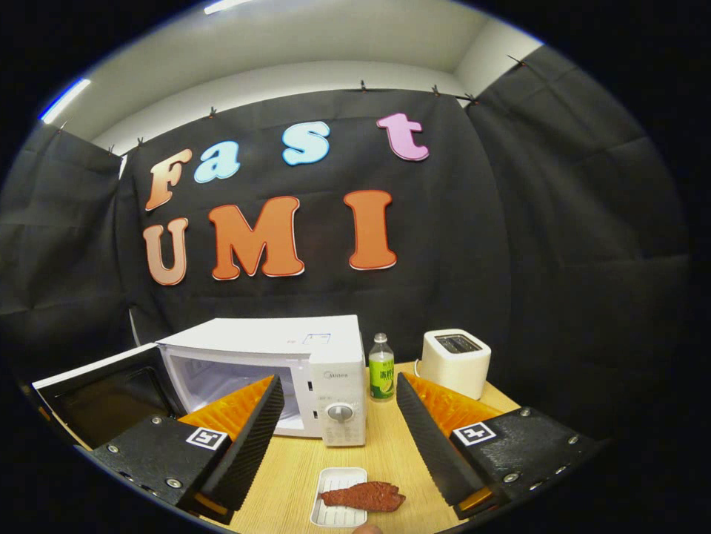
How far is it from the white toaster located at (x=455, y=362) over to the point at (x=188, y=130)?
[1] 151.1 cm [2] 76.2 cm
1
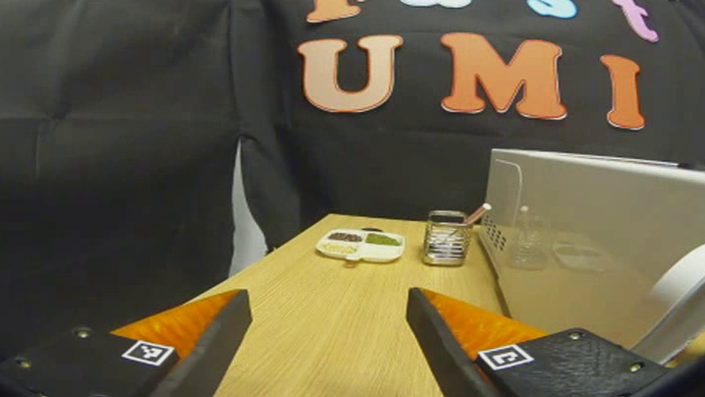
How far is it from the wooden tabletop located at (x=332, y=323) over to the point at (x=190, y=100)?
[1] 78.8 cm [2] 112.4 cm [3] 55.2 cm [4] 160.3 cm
1
